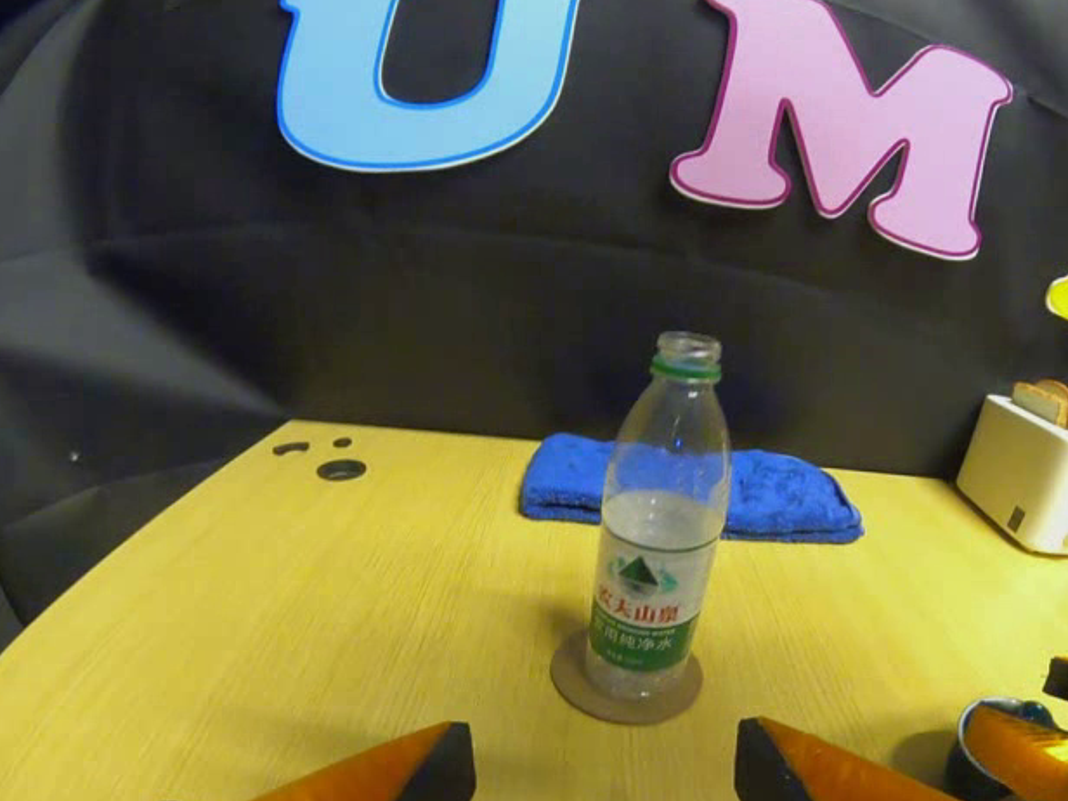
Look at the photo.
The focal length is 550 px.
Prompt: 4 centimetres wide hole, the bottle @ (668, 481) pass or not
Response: no

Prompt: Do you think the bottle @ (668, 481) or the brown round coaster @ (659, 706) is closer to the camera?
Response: the bottle

